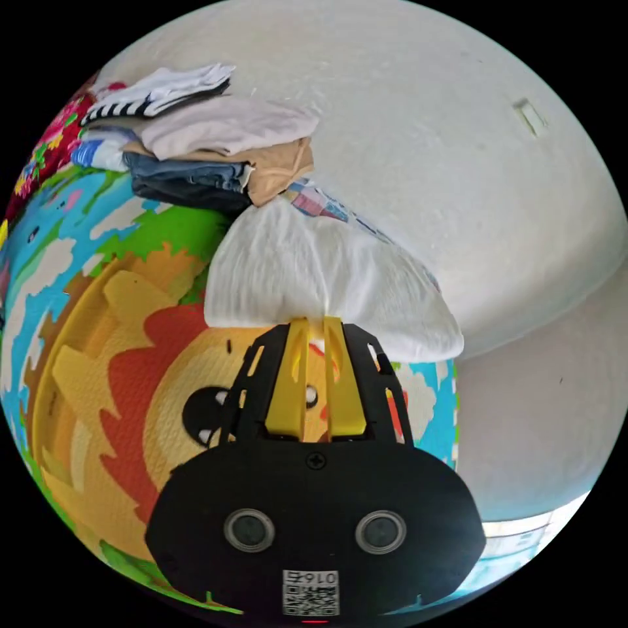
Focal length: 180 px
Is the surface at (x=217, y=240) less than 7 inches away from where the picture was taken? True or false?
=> false
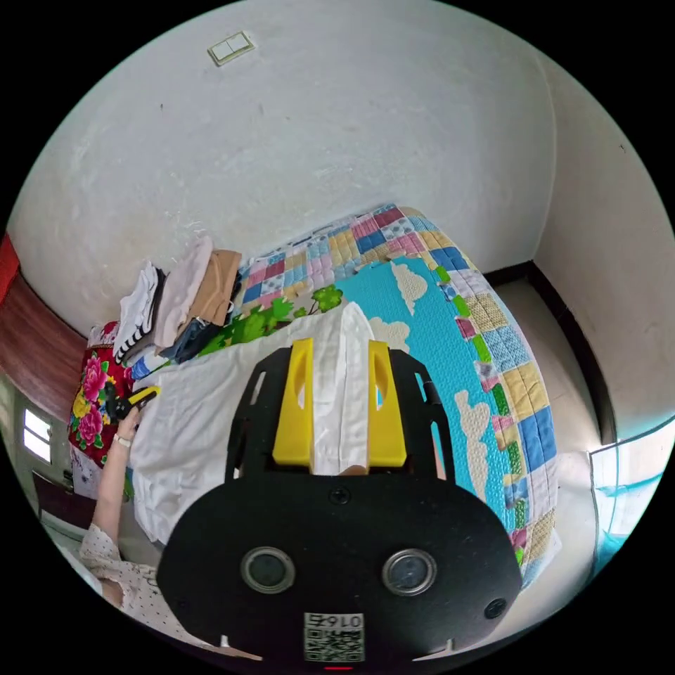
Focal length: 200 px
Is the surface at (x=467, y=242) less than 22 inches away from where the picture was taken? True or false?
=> false
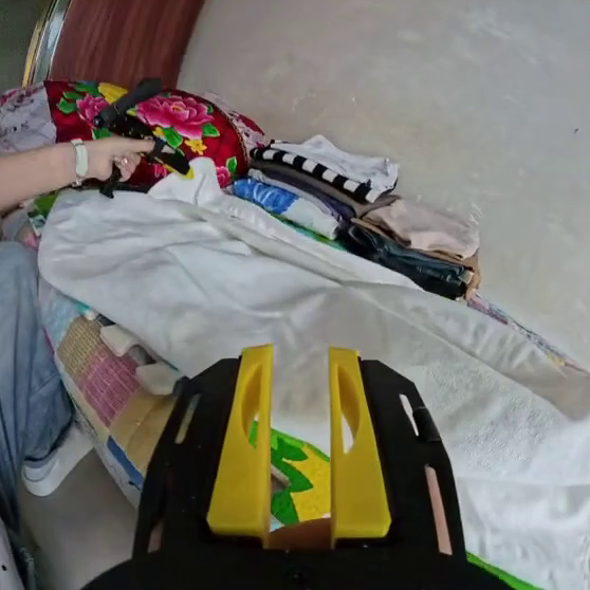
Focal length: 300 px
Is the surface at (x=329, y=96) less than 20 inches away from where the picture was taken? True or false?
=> false
